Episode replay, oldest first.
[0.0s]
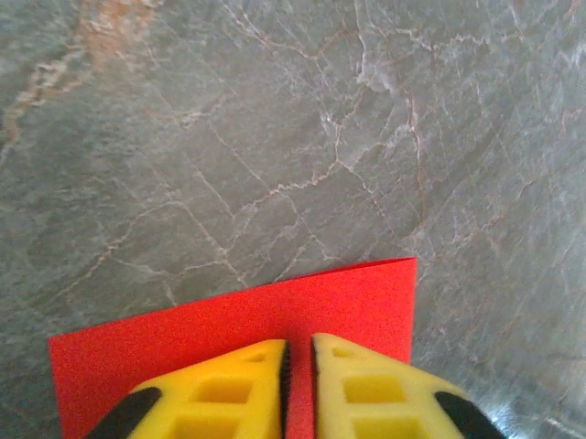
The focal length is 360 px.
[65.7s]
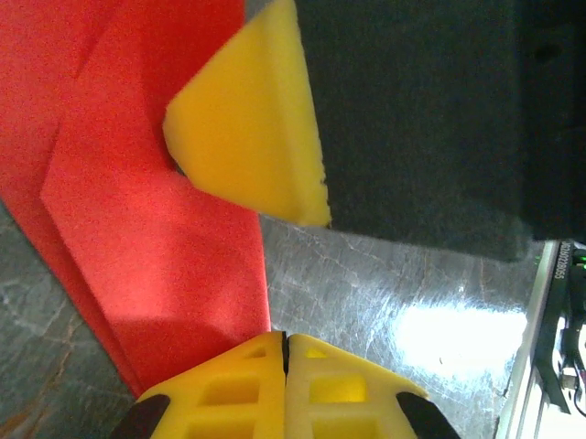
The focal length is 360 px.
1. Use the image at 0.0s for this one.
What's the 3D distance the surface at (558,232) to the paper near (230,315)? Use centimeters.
18.2 centimetres.
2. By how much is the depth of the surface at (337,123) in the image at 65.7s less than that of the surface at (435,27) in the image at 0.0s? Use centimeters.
6.1 centimetres.
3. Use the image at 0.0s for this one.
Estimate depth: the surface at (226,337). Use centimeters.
8.4 centimetres.
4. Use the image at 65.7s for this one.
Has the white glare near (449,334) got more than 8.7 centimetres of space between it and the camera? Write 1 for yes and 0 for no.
1
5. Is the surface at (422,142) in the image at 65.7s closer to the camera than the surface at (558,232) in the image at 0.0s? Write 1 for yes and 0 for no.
1
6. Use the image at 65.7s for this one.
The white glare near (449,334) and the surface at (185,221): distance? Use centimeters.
13.8 centimetres.
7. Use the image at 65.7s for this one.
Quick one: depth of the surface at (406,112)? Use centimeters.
5.1 centimetres.
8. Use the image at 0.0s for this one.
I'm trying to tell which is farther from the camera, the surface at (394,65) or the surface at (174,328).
The surface at (394,65).
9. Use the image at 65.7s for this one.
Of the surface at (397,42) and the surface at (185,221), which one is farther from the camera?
The surface at (185,221).
